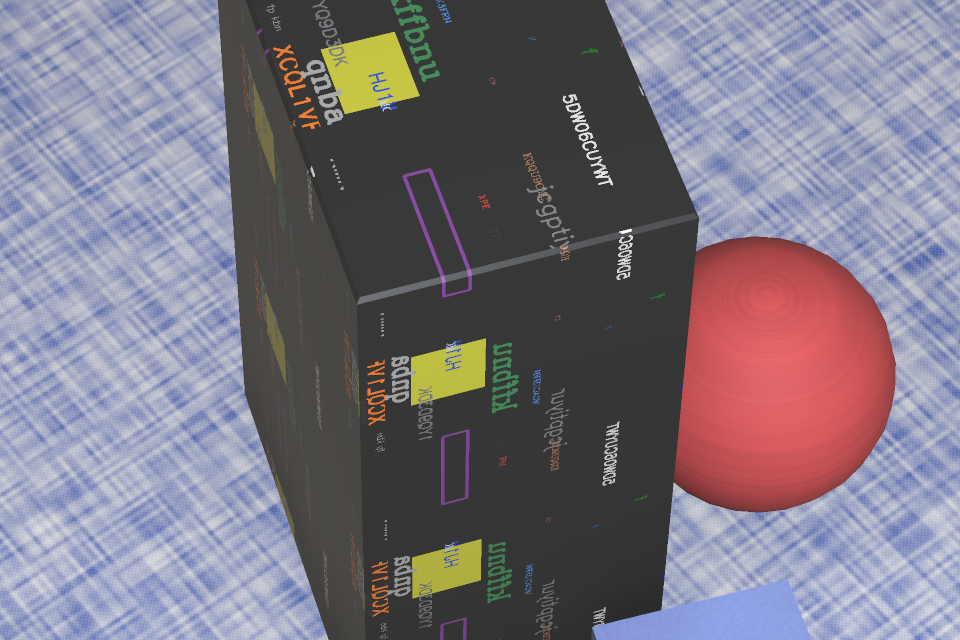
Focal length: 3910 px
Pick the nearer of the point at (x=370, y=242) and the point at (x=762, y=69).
the point at (x=370, y=242)
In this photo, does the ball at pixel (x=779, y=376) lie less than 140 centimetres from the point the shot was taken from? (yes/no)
yes
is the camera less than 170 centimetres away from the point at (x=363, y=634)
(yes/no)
yes
